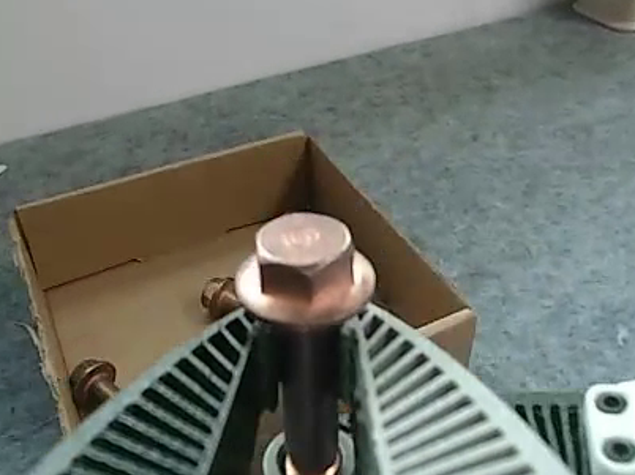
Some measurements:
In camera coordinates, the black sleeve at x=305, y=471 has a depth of one hundred thirty-three millimetres.
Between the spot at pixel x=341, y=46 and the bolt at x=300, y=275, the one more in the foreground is the bolt at x=300, y=275.
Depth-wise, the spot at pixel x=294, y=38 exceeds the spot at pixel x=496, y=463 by four hundred thirty-eight millimetres.
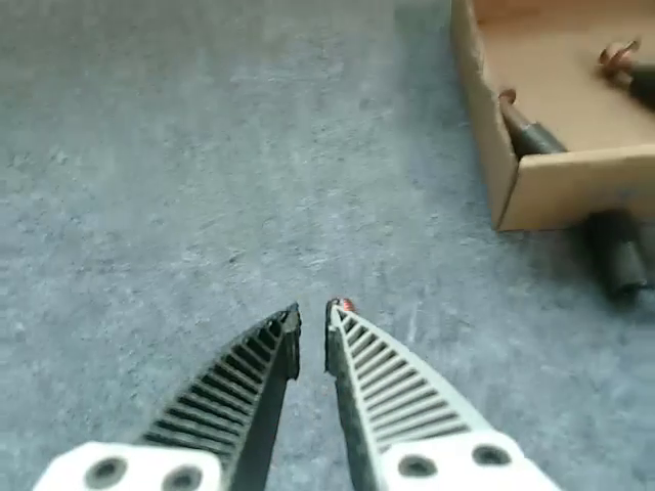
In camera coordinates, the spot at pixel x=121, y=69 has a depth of three hundred twenty-seven millimetres.
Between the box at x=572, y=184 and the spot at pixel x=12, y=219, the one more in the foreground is the box at x=572, y=184.
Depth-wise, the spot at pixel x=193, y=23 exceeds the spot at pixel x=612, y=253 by one hundred fifty-one millimetres.
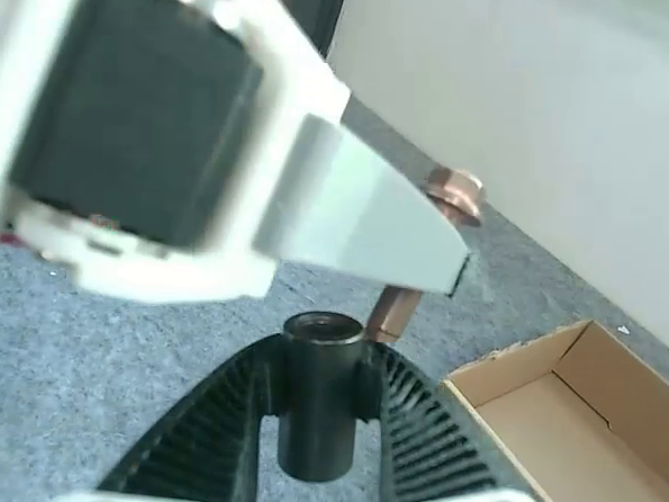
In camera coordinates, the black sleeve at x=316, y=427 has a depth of one hundred eighteen millimetres.
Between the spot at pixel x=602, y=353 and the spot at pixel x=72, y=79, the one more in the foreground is the spot at pixel x=72, y=79.
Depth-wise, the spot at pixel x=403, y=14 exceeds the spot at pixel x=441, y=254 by five hundred five millimetres.
